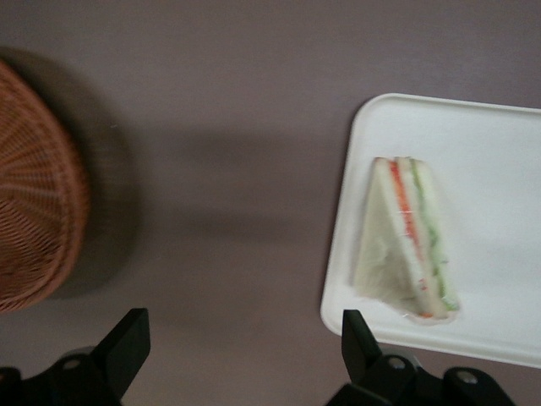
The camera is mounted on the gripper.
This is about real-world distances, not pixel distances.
distance pixel x=510, y=69 to pixel x=24, y=383 = 15.3 inches
lens-to-pixel x=462, y=373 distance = 3.8 inches
dist pixel x=324, y=123 to pixel x=151, y=141 = 7.1 inches
pixel x=419, y=18 z distance from camera = 11.3 inches
dist pixel x=508, y=358 to pixel x=419, y=18 = 14.7 inches
closer one (pixel x=508, y=358, pixel x=510, y=69) = pixel x=510, y=69
pixel x=24, y=383 camera range = 4.0 inches
pixel x=324, y=123 depth value = 12.7 inches
